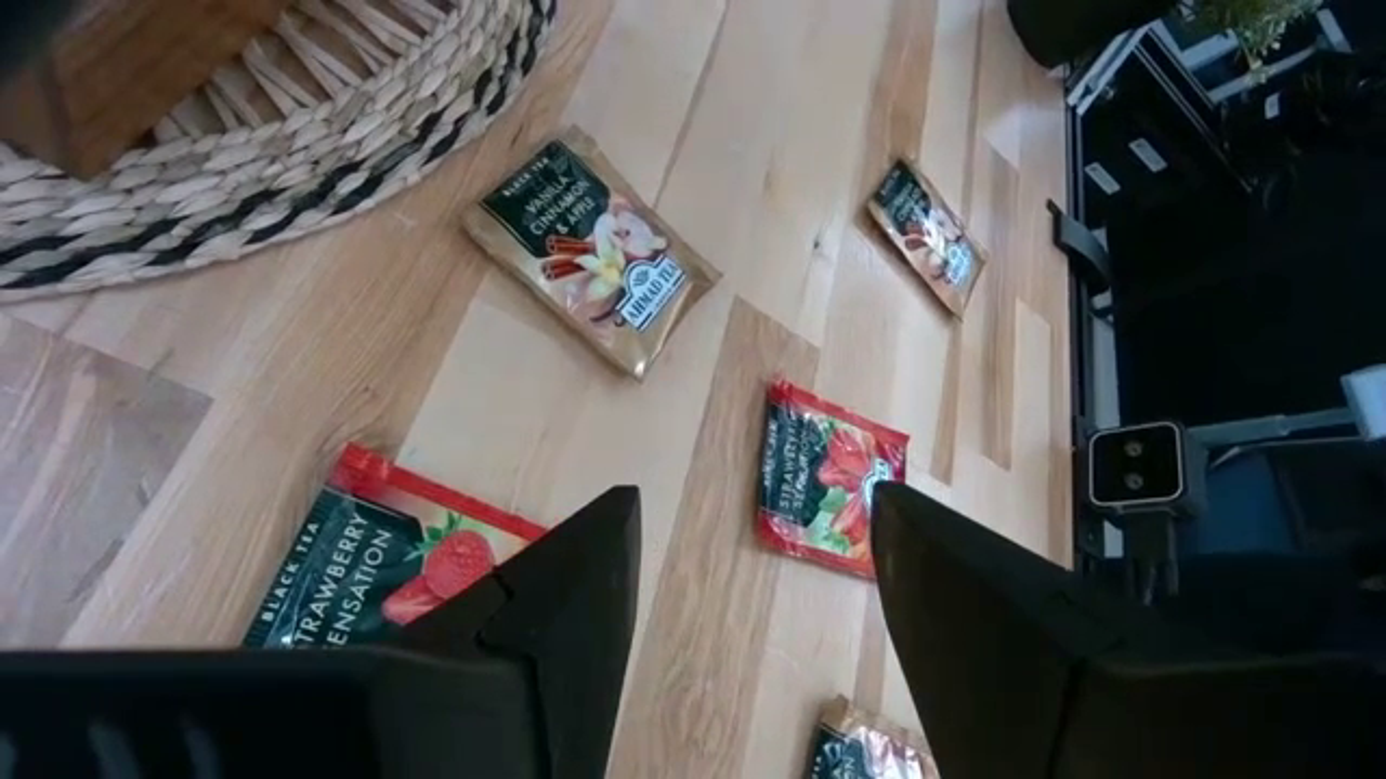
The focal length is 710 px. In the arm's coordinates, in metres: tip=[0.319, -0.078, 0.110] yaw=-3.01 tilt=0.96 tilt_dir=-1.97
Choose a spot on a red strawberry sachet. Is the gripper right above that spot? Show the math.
Red strawberry sachet: pixel (834, 453)
Going straight down, the gripper lands at: (497, 607)
Error right in the image ≈ 0.125 m
Error up in the image ≈ 0.068 m
Image right, in the arm's axes = (cos(yaw), sin(yaw)) = (cos(-3.01), sin(-3.01)) = (-0.991, -0.131)
Image up, in the arm's axes = (-sin(yaw), cos(yaw)) = (0.131, -0.991)
Move = error right × image right + error up × image up = 0.125 × (-0.991, -0.131) + 0.068 × (0.131, -0.991) = (-0.115, -0.084) m
Target = tip + move = (0.319, -0.078) + (-0.115, -0.084) = (0.204, -0.162) m
Distance to move = √((-0.115)² + (-0.084)²) = 0.142 m
Lined up (within 0.02 m)? 0.142 ≥ 0.02, so no
